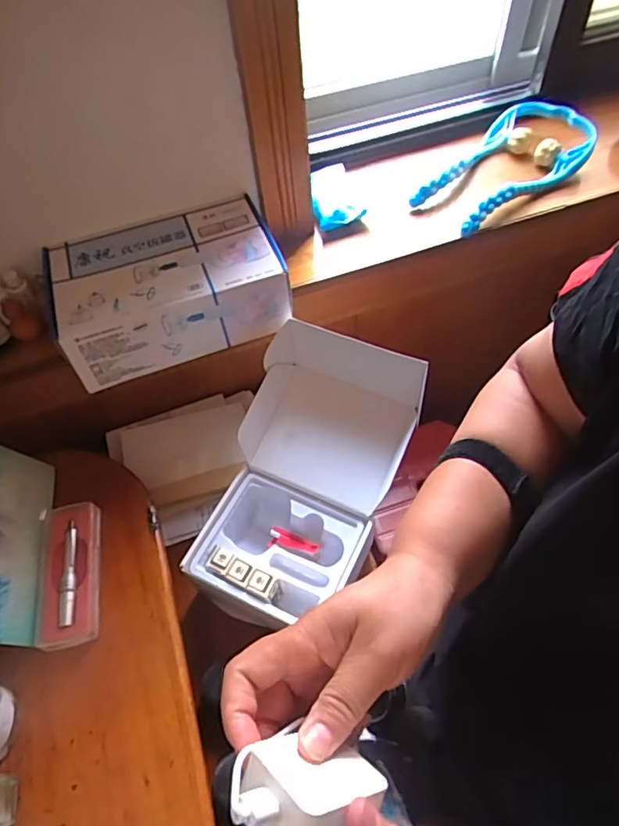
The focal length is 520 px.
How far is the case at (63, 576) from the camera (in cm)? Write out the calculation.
Edges: (74, 504), (65, 648)
Real span ≈ 18.1 cm
Apparent span = √((74 - 65)² + (648 - 504)²) = 144 px
Depth = focal length × real span / apparent span = 520 × 18.1 / 144 = 65.4 cm
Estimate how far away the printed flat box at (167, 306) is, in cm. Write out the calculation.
Edges: (53, 328), (286, 265)
Real span ≈ 34.3 cm
Apparent span = √((286 - 53)² + (328 - 265)²) = 241 px
Depth = focal length × real span / apparent span = 520 × 34.3 / 241 = 74.0 cm
